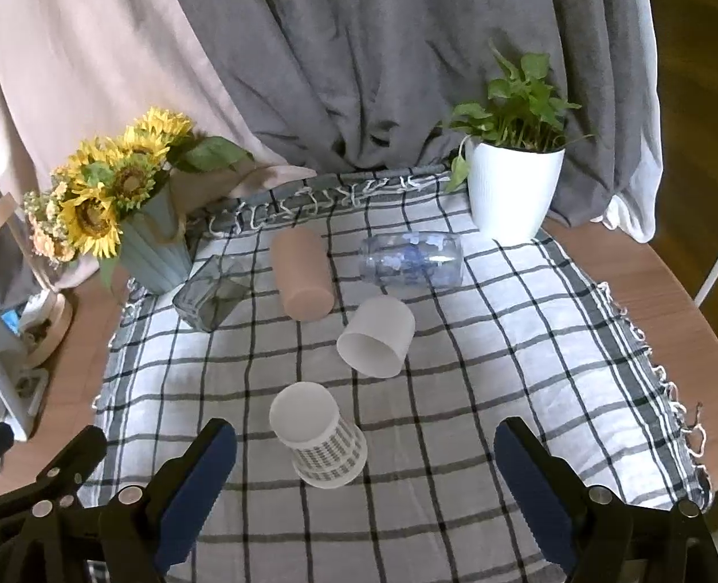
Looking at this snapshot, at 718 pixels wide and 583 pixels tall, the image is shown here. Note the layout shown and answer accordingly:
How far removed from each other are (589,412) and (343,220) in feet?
1.471

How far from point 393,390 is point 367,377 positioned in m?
0.032

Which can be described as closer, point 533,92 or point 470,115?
point 533,92

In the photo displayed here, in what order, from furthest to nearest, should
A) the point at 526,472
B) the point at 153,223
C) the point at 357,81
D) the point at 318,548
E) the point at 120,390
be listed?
the point at 357,81, the point at 153,223, the point at 120,390, the point at 318,548, the point at 526,472

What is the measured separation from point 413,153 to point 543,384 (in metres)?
0.417

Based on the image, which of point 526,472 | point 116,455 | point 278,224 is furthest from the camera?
point 278,224

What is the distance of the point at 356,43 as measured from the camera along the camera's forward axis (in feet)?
1.428

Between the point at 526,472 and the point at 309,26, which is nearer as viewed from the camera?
the point at 526,472

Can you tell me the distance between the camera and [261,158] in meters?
0.608

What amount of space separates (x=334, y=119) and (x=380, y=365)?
0.401 meters

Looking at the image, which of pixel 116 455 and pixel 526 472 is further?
pixel 116 455

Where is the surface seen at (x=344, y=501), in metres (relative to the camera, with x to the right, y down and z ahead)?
(-0.013, 0.183, 0.270)

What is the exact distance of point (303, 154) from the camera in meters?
0.625

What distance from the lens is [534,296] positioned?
404 millimetres

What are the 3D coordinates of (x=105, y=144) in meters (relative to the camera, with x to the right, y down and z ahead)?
(-0.332, -0.203, 0.348)

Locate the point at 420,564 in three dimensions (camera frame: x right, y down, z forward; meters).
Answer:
(0.050, 0.220, 0.220)

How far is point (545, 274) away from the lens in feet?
1.401

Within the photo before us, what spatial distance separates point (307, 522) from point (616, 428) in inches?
12.40

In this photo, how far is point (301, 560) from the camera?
0.233 metres

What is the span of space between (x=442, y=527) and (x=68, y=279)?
844mm

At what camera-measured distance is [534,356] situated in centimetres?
34.4

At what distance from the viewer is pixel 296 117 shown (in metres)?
0.500

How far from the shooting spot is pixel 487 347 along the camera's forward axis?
0.364 meters
